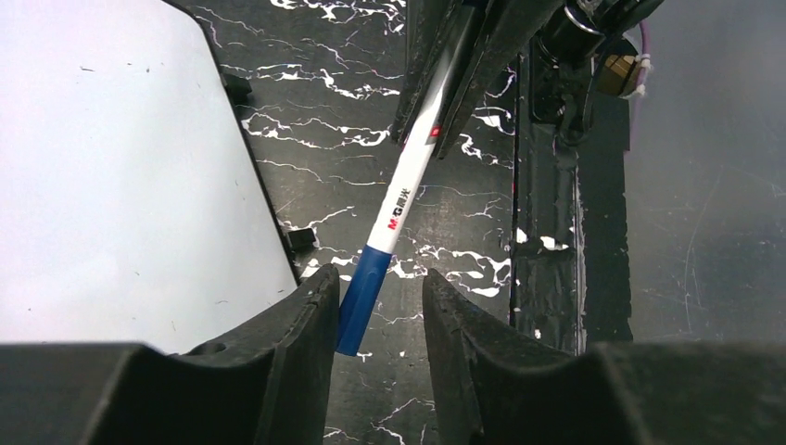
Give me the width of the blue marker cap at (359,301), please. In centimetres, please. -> That'd be about 1.1 cm.
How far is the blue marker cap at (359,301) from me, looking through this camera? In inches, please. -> 5.4 in from the camera.
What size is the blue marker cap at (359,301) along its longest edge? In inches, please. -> Around 1.5 in, longest side.
